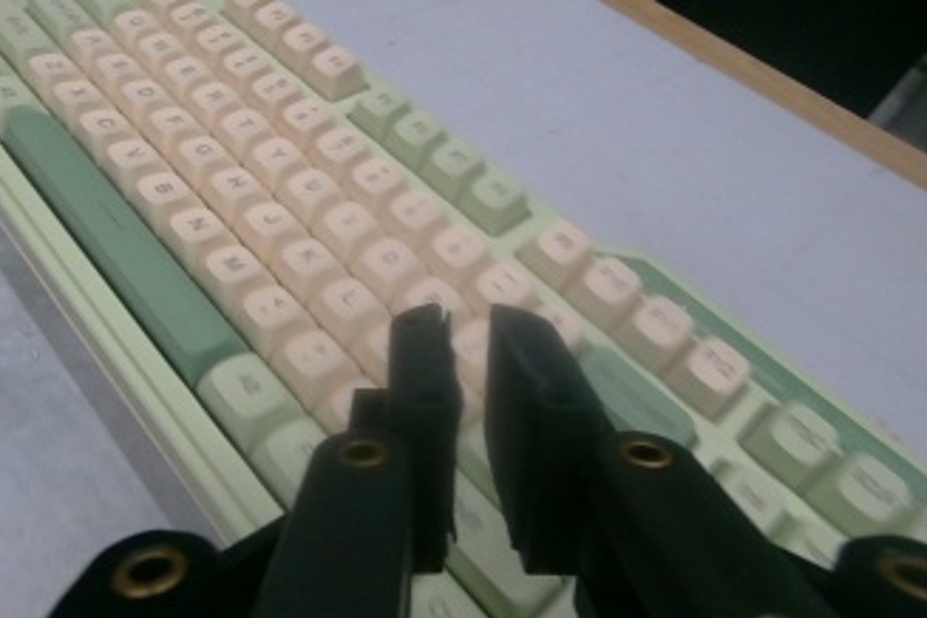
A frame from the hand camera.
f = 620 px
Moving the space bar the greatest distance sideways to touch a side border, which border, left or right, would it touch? right
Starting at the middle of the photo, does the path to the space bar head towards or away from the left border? towards
